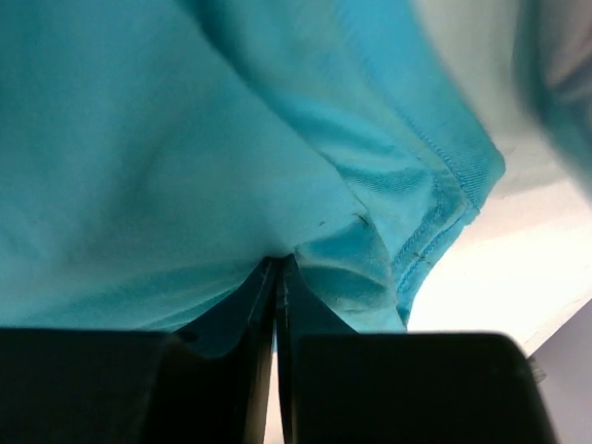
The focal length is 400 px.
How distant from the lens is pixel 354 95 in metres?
0.106

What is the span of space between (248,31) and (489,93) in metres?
0.078

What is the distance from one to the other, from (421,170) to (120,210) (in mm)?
95

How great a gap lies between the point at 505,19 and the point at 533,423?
106 millimetres

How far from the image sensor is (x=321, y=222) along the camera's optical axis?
0.452 feet

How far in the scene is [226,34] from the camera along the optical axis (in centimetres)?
8.3

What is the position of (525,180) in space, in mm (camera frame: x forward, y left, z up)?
(163, -94, 17)

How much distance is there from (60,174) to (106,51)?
0.106ft

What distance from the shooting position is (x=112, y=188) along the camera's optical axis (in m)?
0.101

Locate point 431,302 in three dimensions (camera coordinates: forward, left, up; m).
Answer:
(0.222, -0.075, -0.045)

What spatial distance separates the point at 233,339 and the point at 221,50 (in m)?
0.060

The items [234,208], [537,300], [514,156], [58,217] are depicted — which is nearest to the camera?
[58,217]

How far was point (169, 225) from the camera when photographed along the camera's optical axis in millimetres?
118

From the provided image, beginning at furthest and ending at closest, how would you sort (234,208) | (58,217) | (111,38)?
(234,208) > (58,217) > (111,38)

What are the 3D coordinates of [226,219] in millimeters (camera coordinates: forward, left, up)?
(123, 21, 1)

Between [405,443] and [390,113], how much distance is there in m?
0.099

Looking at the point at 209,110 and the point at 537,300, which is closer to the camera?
the point at 209,110

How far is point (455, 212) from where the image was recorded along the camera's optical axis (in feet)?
0.511

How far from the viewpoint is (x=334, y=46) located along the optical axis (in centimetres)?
9.4

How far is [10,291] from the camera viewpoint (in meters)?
0.112

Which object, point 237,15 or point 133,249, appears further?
point 133,249

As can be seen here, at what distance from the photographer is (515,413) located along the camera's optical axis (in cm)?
3.1
